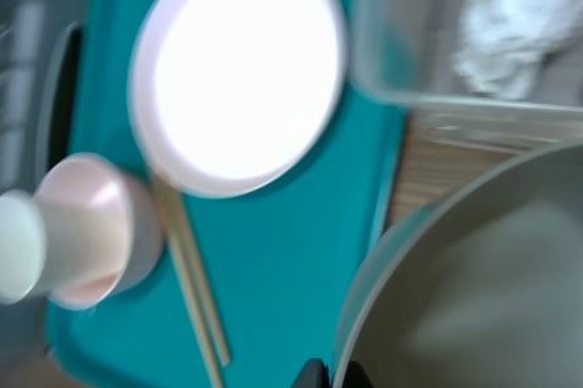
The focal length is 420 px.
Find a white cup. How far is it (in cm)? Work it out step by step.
Position in the image: (51, 243)
Endpoints: (38, 198), (62, 287)
Size in pixels = √((62 − 38)² + (287 − 198)²) = 92 px
True size ≈ 6.7 cm
Distance = focal length × true size / size in pixels = 420 × 6.7 / 92 = 30.6 cm
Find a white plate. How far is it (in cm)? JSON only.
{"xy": [238, 64], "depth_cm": 32.2}
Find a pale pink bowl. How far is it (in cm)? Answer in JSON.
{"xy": [85, 183], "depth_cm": 35.6}
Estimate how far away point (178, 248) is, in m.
0.346
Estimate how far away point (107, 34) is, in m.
0.381
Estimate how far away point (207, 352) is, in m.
0.332
